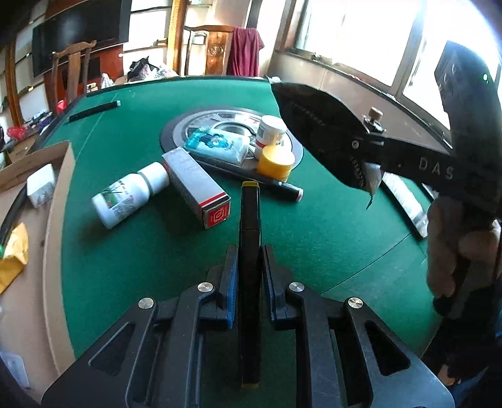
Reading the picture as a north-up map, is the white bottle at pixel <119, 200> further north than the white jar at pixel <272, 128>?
No.

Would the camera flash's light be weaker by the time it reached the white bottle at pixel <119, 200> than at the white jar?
No.

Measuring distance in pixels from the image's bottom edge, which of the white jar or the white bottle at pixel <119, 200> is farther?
The white jar.

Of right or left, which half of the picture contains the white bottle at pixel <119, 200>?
Left.

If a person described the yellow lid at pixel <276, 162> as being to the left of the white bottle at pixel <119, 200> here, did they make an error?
Yes.

